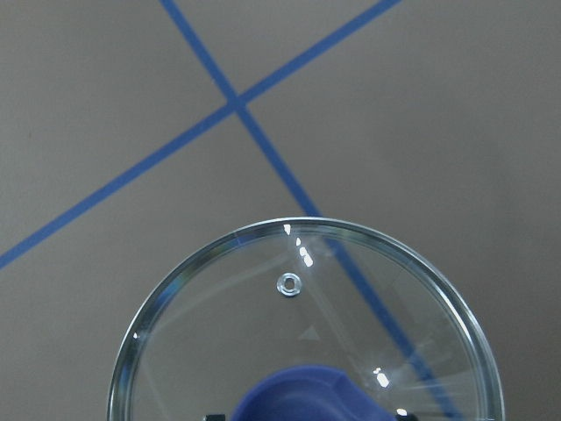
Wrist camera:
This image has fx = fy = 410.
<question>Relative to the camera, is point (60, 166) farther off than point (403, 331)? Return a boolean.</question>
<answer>True</answer>
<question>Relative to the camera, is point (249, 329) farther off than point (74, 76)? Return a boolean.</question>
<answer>False</answer>
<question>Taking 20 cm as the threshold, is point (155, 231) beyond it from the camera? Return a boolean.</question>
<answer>True</answer>
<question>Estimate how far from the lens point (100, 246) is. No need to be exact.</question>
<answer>The z-distance from the camera to point (100, 246) is 34 cm.</answer>
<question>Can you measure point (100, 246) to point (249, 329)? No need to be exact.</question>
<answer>A string stretched from point (100, 246) to point (249, 329) would measure 14 cm.</answer>
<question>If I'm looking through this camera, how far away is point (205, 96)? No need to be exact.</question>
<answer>Seen from the camera, point (205, 96) lies at a depth of 34 cm.</answer>
